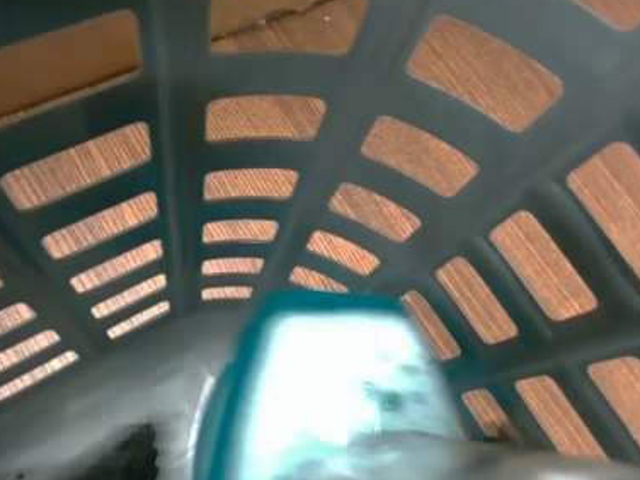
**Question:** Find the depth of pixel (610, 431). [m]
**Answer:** 0.106 meters

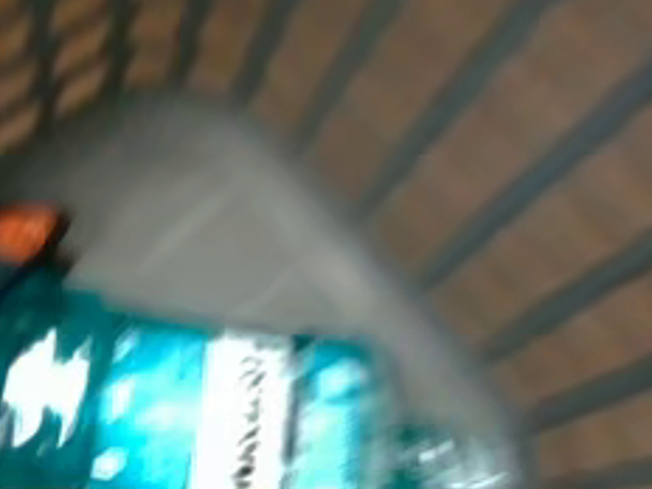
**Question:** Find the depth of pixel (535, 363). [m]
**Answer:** 0.322 meters

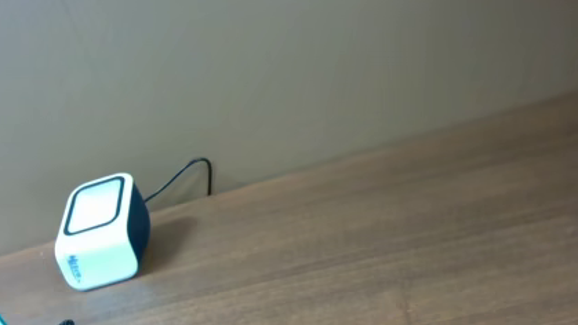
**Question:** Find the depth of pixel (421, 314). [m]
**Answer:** 0.335 meters

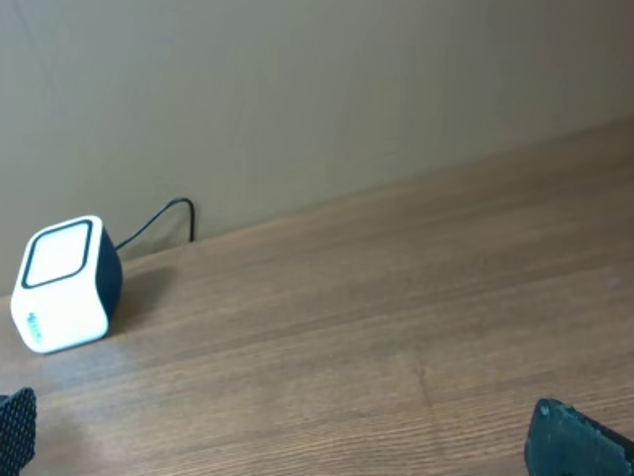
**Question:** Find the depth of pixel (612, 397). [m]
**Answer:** 0.306 meters

